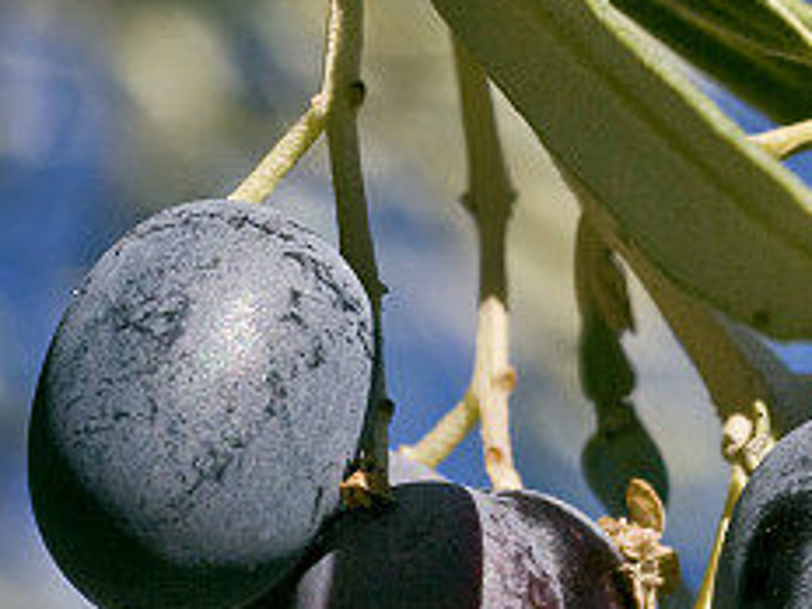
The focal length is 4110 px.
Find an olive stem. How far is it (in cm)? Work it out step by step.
Location: (488, 264)
Edges: (456, 40), (502, 488)
Apparent size = √((502 - 456)² + (488 - 40)²) = 450 px
Physical size ≈ 2.5 cm
Depth = focal length · physical size / apparent size = 4110 · 2.5 / 450 = 22.8 cm
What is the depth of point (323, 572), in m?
0.21
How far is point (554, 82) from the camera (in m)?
0.20
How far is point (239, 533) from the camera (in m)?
0.20
